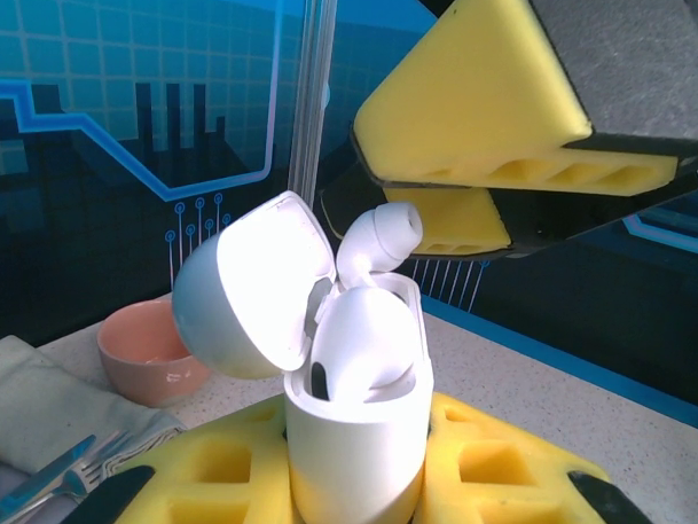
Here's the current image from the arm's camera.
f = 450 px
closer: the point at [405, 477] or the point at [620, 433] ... point at [405, 477]
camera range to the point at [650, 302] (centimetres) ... 61
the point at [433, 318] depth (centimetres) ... 71
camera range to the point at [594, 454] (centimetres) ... 49
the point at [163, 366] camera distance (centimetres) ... 42
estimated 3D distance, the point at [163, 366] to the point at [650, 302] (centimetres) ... 62
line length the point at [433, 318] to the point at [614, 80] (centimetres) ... 66
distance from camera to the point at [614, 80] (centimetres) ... 7
